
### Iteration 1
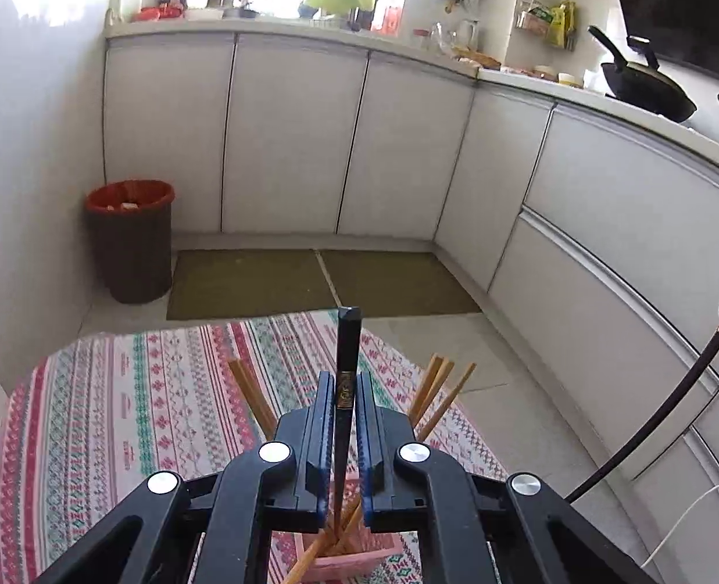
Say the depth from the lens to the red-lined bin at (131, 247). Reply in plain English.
In this image, the depth of the red-lined bin at (131, 247) is roughly 77.7 cm.
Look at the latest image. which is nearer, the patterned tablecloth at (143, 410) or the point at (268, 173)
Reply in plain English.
From the camera's viewpoint, the closer of the patterned tablecloth at (143, 410) and the point at (268, 173) is the patterned tablecloth at (143, 410).

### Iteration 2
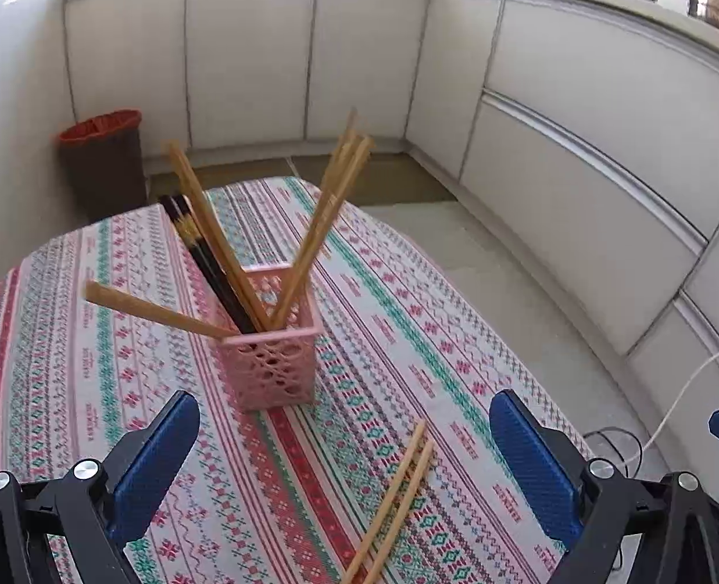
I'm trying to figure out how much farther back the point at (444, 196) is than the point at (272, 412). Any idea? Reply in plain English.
In this image, the point at (444, 196) is behind the point at (272, 412) by roughly 88.6 cm.
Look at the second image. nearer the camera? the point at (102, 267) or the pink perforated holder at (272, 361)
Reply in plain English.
Between the point at (102, 267) and the pink perforated holder at (272, 361), the lens is nearest to the pink perforated holder at (272, 361).
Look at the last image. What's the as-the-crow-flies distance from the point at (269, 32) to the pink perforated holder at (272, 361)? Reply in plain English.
A straight line from the point at (269, 32) to the pink perforated holder at (272, 361) would be 108.5 cm long.
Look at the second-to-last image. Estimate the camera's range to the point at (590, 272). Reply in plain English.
The point at (590, 272) lies at roughly 72.7 cm from the camera.
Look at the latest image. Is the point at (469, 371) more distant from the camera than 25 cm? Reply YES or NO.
YES.
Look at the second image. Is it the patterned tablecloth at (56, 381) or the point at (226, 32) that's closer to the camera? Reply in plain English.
The nearer to the camera, of the patterned tablecloth at (56, 381) and the point at (226, 32), is the patterned tablecloth at (56, 381).
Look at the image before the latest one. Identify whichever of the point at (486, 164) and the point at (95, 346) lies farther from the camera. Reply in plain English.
Between the point at (486, 164) and the point at (95, 346), the object deeper in the scene is the point at (486, 164).
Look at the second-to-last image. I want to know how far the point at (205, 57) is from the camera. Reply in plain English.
The z-distance from the camera to the point at (205, 57) is 78.2 cm.
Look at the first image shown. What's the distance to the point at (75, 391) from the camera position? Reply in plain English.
The range from the camera to the point at (75, 391) is 34.7 cm.
